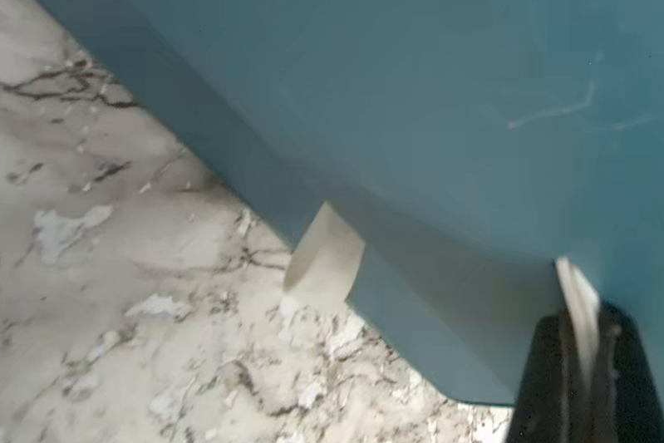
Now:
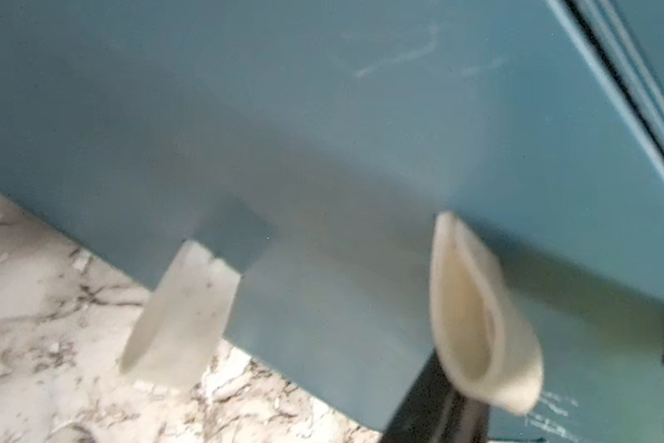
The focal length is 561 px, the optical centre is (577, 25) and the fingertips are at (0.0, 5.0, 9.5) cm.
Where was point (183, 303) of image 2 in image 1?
[330, 240]
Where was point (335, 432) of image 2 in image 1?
[426, 403]
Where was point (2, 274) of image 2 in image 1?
[190, 231]
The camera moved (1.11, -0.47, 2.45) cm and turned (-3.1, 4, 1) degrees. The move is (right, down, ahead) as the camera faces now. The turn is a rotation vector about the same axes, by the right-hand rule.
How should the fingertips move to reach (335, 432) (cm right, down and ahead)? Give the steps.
In image 1: (426, 403)
Lens distortion: small
With the camera's turn undone = (426, 403) rotated by (3.1, -4, -1) degrees = (395, 370)
Parallax in y = 370 − 432 = -62 px
Pixels from centre = 370 − 25 = 345 px
Depth = (focal length × move down − pixels from centre × move ahead) / parallax = (561 × (-0.47) − 345 × 2.45) / (-62) = (-263.67 − 845.25) / (-62) = -1108.92 / (-62) = 17.9 cm
Right of the camera ≈ -7.8 cm
Down from the camera ≈ 12.2 cm
Offset = (right, down, depth) − fingertips = (-7.8, 12.2, 17.9) − (0.0, 5.0, 9.5) = (-7.8, 7.2, 8.4) cm
Between the fingers? no
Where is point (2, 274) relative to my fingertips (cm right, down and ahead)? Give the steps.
In image 1: (190, 231)
Lens distortion: small
With the camera's turn undone = (190, 231) rotated by (3.1, -4, -1) degrees = (141, 214)
Parallax in x = 141 − 2 = 139 px
Pixels from centre = 141 − 577 = -436 px
Depth = (focal length × move right − pixels from centre × move ahead) / parallax = (561 × 1.11 − (-436) × 2.45) / 139 = (622.71 − (-1068.2)) / 139 = 1690.91 / 139 = 12.2 cm
Right of the camera ≈ -12.6 cm
Down from the camera ≈ 5.1 cm
Offset = (right, down, depth) − fingertips = (-12.6, 5.1, 12.2) − (0.0, 5.0, 9.5) = (-12.6, 0.1, 2.7) cm
Between the fingers? no
